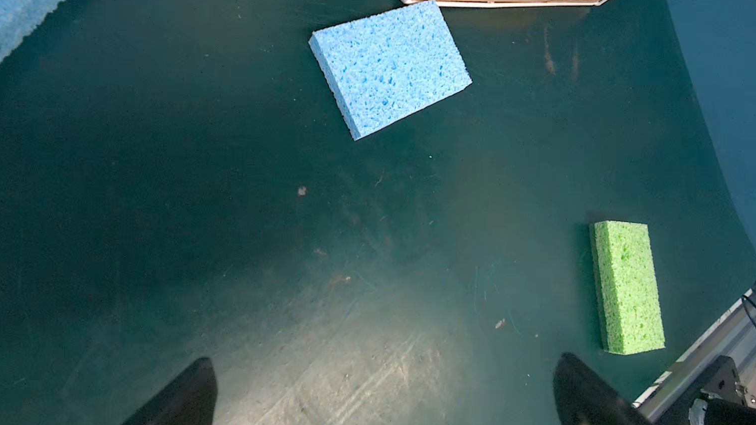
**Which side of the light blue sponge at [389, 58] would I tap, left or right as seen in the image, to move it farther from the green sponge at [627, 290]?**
right

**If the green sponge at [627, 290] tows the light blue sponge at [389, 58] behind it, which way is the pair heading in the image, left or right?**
right

